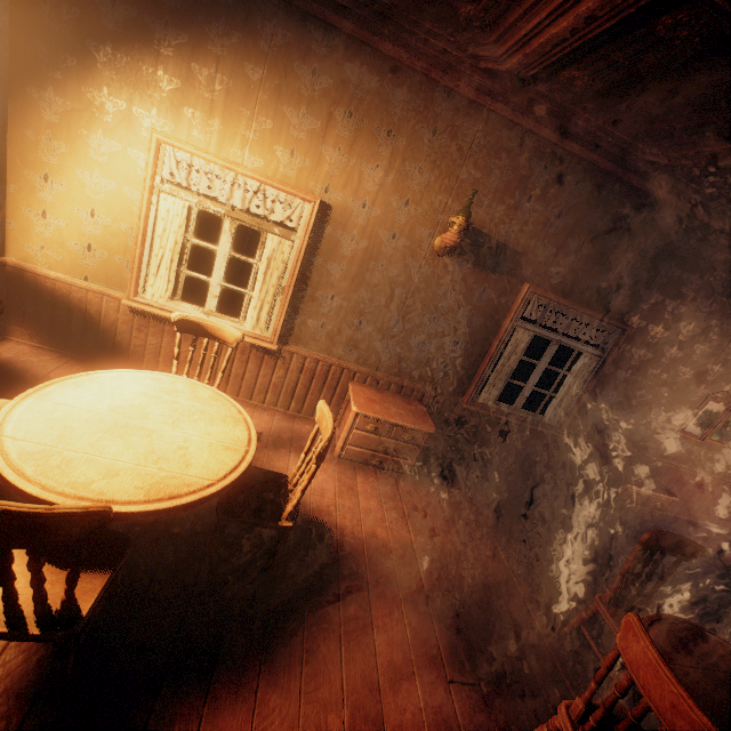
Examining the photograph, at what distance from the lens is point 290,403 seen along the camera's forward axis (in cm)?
447

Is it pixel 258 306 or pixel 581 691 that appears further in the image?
pixel 258 306

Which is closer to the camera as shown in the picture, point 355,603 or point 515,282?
point 355,603

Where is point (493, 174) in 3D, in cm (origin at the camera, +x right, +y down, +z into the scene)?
(130, -194, 370)

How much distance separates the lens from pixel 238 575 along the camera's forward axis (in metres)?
2.51

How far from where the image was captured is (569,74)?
9.19ft

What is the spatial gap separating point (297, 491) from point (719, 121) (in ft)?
13.1

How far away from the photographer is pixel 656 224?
4.07m

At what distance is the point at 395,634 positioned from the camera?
2543 mm

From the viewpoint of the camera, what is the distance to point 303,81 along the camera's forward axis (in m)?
3.24

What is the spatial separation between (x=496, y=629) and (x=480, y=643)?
23 centimetres

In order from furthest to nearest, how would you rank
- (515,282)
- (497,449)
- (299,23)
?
(497,449)
(515,282)
(299,23)

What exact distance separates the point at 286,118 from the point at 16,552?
3636 millimetres

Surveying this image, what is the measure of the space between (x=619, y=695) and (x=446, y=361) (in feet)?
10.5

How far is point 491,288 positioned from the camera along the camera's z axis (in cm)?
418

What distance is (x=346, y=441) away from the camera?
4.01 meters

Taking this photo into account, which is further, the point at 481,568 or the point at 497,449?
the point at 497,449

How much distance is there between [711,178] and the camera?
350 centimetres

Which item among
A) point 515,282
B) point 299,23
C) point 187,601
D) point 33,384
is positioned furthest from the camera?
point 515,282

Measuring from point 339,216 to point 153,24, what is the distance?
2075 millimetres

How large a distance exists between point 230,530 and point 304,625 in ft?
2.86

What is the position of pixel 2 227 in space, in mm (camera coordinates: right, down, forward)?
(-3399, -1290, 3426)

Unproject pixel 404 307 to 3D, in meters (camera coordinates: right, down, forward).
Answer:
(0.45, -0.66, 4.17)
